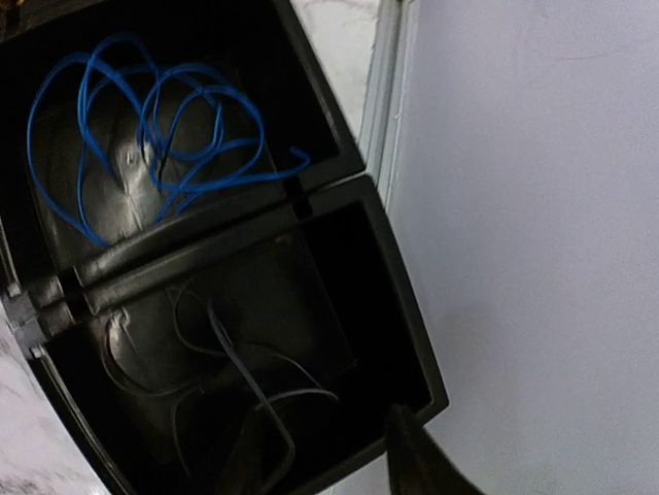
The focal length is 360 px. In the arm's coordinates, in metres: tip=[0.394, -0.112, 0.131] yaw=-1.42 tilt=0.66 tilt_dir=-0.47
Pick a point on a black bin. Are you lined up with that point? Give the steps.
Black bin: at (293, 258)
Where the gripper would land if lowered straight down: (242, 347)
Offset right in the picture ≈ 0.032 m
Offset up in the picture ≈ 0.051 m
Picture right, in the arm's axes = (cos(yaw), sin(yaw)) = (cos(-1.42), sin(-1.42)) = (0.150, -0.989)
Picture up, in the arm's axes = (-sin(yaw), cos(yaw)) = (0.989, 0.150)
Move = offset right × picture right + offset up × picture up = 0.032 × (0.150, -0.989) + 0.051 × (0.989, 0.150) = (0.055, -0.024) m
New position = tip + move = (0.394, -0.112) + (0.055, -0.024) = (0.449, -0.136) m
Length of the move = √(0.055² + (-0.024)²) = 0.060 m
Lined up (within 0.02 m)? 0.060 ≥ 0.02, so no
